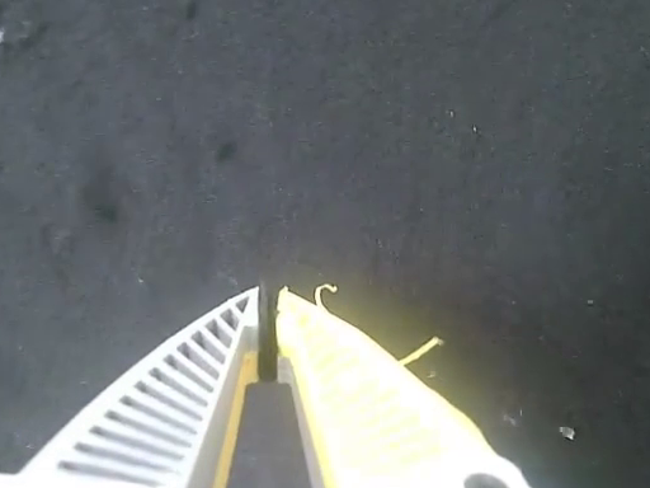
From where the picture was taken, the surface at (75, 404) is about 179mm away.
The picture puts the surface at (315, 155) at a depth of 197mm.
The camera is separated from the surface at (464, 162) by 192mm.
